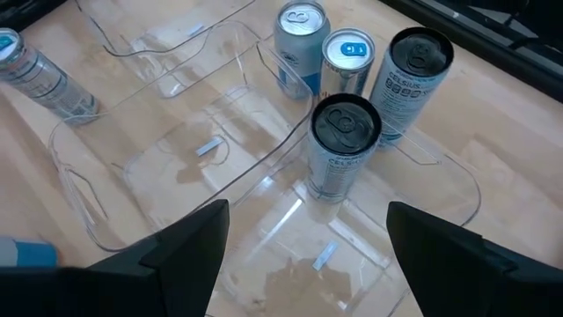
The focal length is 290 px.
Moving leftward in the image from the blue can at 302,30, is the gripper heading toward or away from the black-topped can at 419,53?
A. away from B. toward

A

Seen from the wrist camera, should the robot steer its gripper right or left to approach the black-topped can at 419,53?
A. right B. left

A

